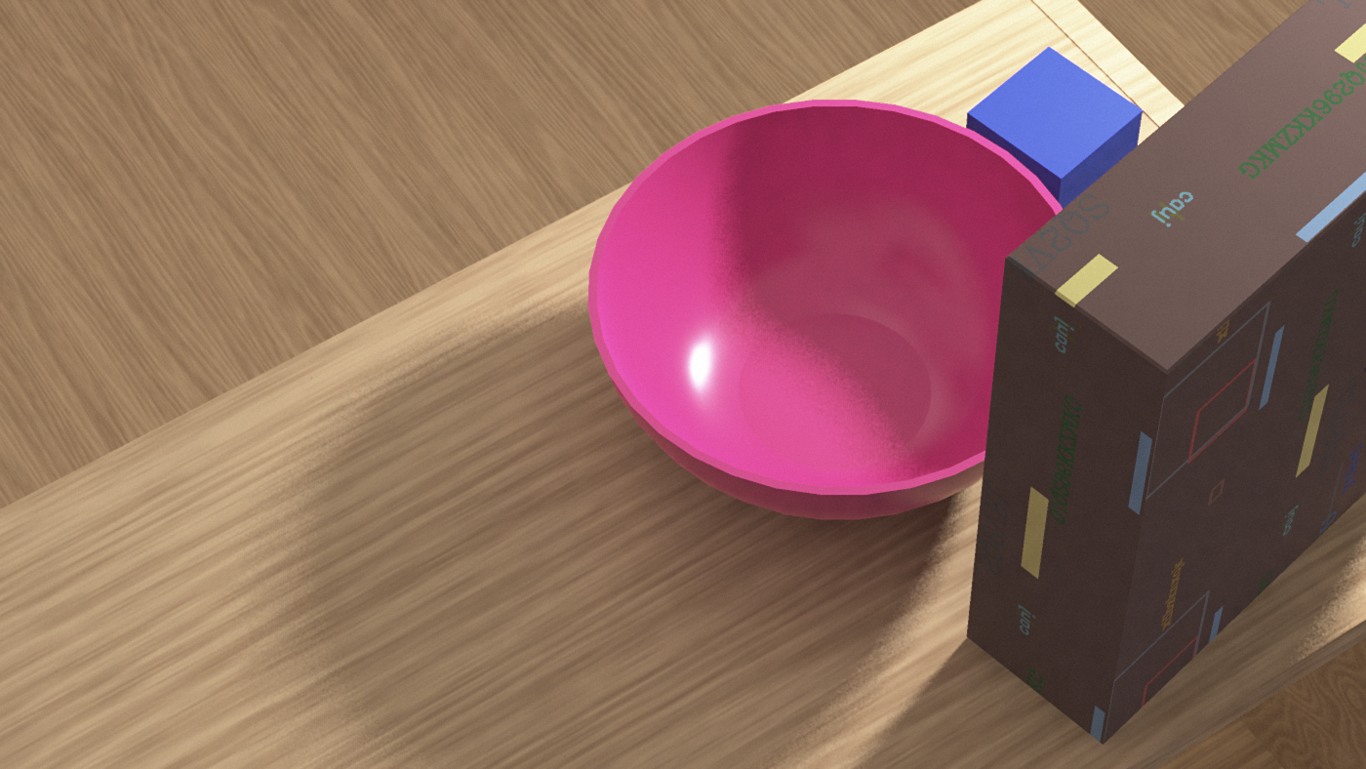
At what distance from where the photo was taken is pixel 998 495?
972mm

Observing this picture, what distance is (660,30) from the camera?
2978 millimetres

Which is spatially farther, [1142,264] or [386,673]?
[386,673]

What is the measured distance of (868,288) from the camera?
1122mm

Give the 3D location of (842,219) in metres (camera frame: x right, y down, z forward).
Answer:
(0.055, -0.057, 1.122)

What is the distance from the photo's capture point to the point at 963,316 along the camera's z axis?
110.8 cm

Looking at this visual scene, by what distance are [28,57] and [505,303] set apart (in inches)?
76.25

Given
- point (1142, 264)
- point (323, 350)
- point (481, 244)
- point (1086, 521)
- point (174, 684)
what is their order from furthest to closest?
point (481, 244)
point (323, 350)
point (174, 684)
point (1086, 521)
point (1142, 264)

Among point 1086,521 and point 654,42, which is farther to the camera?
point 654,42

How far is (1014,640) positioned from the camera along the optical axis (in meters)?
1.022

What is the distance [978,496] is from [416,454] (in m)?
0.188

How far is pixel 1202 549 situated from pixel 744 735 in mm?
156

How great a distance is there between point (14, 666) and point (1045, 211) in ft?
1.202

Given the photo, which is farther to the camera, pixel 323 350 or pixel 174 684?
pixel 323 350

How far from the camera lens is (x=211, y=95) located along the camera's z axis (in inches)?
115.75

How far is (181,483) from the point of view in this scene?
1086 millimetres

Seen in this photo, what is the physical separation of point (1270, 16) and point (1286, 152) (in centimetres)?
211.9

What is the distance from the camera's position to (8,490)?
268.6cm

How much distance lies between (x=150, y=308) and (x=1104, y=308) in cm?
200.3

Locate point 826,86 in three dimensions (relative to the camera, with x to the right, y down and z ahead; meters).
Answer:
(0.052, -0.108, 1.186)

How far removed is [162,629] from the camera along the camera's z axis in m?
1.052

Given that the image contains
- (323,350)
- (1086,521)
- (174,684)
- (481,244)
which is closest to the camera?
(1086,521)

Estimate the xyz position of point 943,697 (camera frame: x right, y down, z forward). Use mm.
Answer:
(82, 99, 1032)
